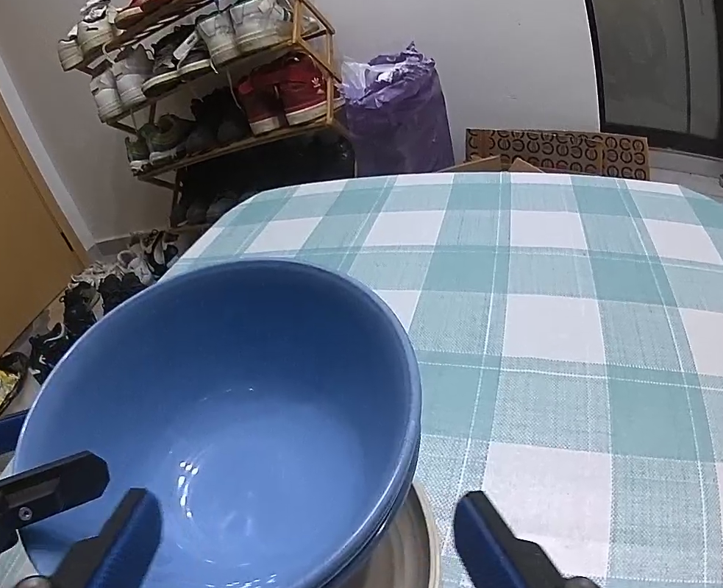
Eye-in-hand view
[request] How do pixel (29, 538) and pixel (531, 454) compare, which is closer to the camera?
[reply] Pixel (29, 538)
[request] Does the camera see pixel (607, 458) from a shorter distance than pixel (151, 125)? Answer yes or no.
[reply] Yes
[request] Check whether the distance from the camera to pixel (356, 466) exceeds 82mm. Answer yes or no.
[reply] Yes
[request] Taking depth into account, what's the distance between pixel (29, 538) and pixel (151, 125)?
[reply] 1347mm
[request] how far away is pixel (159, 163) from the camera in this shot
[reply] 1172mm
